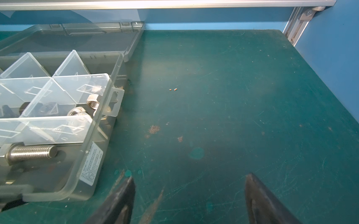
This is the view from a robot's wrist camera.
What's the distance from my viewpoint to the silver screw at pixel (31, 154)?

18.1 cm

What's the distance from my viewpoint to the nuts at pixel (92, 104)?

21.9 cm

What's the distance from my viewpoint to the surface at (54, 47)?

34.1 cm

